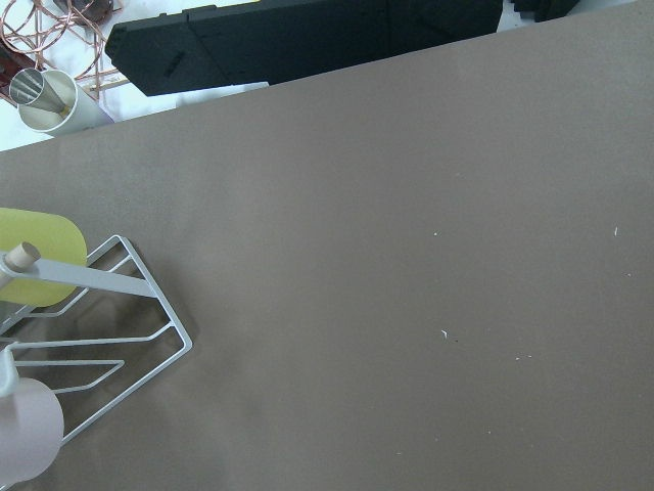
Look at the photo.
point (521, 446) range from camera (cm):
37.9
point (158, 225) camera distance (cm):
46.5
point (455, 107) depth (from camera) (cm):
43.9
point (302, 90) observed depth (cm):
46.6
depth to point (471, 194) (cm):
42.2
point (214, 325) distance from viewpoint (cm):
43.7
Euclidean distance point (26, 327) to point (471, 194) (cm):
44.4
